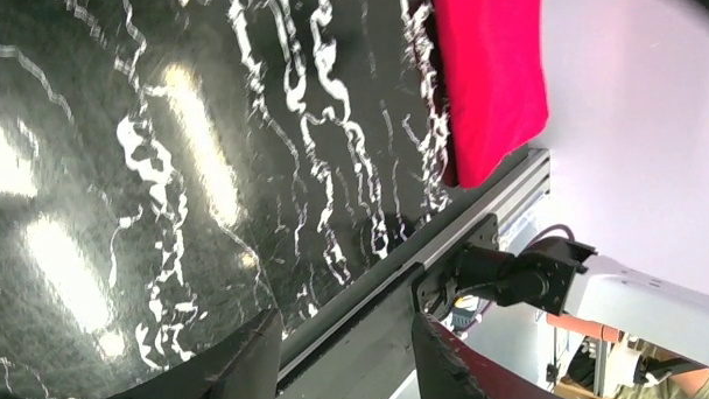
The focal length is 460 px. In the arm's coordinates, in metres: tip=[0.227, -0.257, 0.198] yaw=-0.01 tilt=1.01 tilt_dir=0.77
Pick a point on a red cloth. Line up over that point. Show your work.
Red cloth: at (486, 15)
Going straight down, the gripper lands at: (113, 246)
Gap right in the image ≈ 0.368 m
Gap up in the image ≈ 0.198 m
Image right, in the arm's axes = (cos(yaw), sin(yaw)) = (cos(-0.01), sin(-0.01)) = (1.000, -0.010)
Image up, in the arm's axes = (-sin(yaw), cos(yaw)) = (0.010, 1.000)
Move = gap right × image right + gap up × image up = 0.368 × (1.000, -0.010) + 0.198 × (0.010, 1.000) = (0.370, 0.194) m
Goal = tip + move = (0.227, -0.257) + (0.370, 0.194) = (0.597, -0.063) m
Distance to move = √(0.370² + 0.194²) = 0.418 m
Already lined up (within 0.02 m)? 0.418 ≥ 0.02, so no
